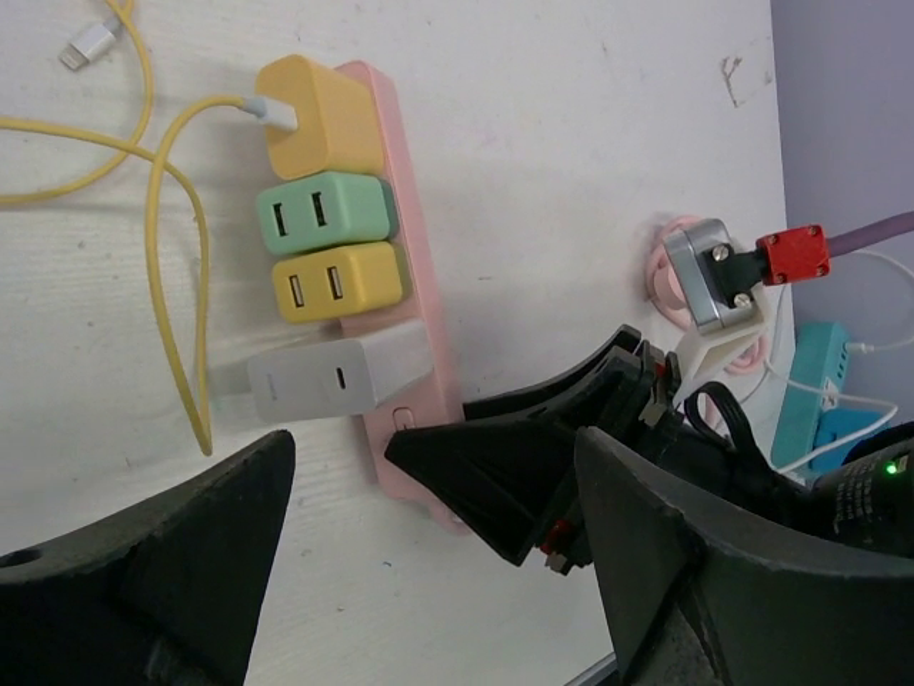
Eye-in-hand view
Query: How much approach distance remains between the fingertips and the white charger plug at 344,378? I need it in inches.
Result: 1.9 inches
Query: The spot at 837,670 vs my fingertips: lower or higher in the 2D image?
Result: Lower
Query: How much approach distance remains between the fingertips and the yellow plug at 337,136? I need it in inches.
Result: 4.6 inches
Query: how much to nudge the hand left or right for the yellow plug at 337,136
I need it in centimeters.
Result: Left 3.9 centimeters
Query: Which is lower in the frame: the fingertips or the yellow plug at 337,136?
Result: The fingertips
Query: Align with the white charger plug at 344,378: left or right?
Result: Left
